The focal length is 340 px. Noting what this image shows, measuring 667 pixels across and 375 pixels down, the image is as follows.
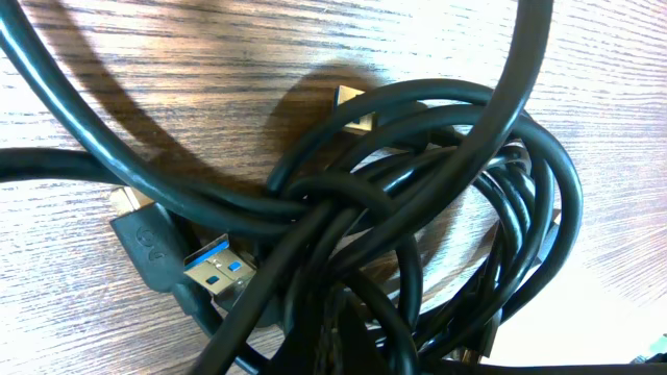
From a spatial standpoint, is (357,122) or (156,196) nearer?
(156,196)

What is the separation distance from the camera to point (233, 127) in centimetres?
8.9

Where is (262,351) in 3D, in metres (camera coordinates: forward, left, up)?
(0.125, 0.027, -0.061)

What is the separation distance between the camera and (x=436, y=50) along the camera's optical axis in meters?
0.112

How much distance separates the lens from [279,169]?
0.308ft

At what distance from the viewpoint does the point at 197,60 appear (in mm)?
79

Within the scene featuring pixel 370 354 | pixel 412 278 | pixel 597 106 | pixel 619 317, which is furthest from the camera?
pixel 619 317

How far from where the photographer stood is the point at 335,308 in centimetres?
8.1

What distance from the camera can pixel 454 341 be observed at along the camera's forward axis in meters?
0.135

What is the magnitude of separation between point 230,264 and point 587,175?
0.216m

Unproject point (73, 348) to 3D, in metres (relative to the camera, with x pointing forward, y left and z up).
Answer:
(0.089, 0.069, -0.042)

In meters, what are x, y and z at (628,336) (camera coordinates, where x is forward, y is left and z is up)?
(0.440, -0.387, -0.195)

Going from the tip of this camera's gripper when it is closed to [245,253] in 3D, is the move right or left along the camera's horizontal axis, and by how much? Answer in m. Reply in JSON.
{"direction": "left", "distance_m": 0.024}

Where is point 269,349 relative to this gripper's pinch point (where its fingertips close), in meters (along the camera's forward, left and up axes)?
(0.032, 0.024, -0.027)

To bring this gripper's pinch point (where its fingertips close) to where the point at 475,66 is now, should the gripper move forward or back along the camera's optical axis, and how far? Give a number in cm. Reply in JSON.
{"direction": "forward", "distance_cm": 2.9}

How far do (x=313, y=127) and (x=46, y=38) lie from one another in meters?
0.059

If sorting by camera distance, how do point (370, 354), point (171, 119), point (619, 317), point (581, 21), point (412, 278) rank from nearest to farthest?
point (370, 354)
point (171, 119)
point (412, 278)
point (581, 21)
point (619, 317)

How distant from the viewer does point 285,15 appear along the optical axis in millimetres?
85

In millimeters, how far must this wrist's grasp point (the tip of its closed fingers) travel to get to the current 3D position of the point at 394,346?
21

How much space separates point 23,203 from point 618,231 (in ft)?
1.178

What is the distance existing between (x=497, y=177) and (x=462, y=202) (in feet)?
0.087

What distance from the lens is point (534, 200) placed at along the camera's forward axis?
0.426ft

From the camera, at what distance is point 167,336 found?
10.1cm

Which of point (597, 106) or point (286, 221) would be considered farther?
point (597, 106)

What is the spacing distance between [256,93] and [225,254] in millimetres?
43

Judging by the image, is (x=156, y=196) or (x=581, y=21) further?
(x=581, y=21)

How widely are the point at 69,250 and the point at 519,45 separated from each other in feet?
0.359
